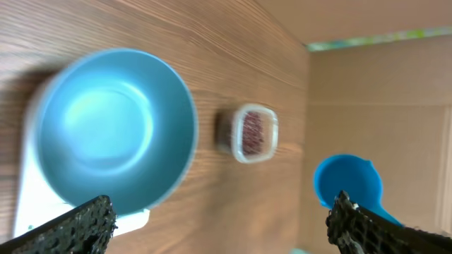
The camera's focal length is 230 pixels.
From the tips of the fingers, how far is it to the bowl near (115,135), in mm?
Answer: 235 mm.
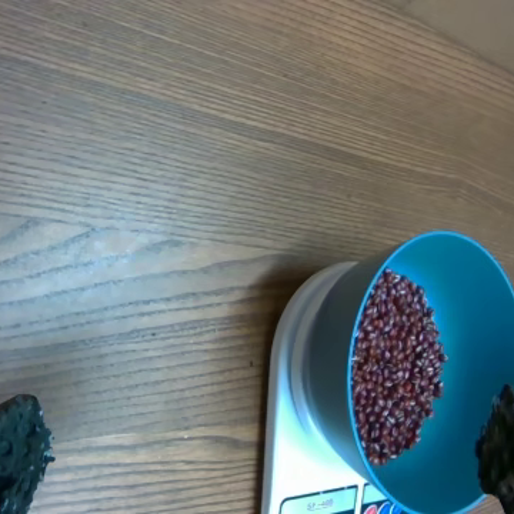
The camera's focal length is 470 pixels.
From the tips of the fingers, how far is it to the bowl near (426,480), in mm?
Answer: 251 mm.
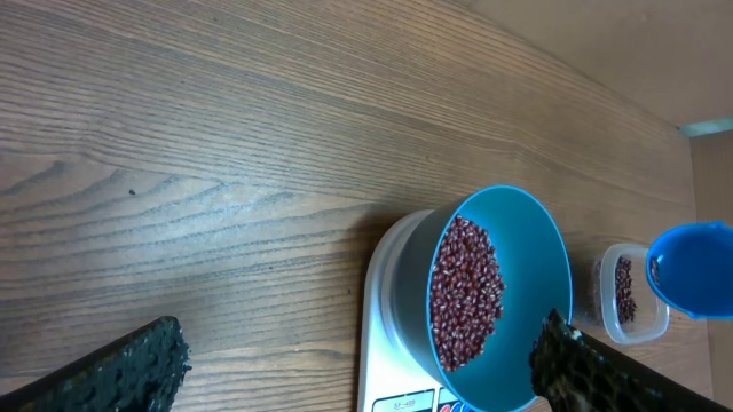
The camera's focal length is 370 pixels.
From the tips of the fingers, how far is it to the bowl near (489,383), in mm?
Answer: 252 mm.
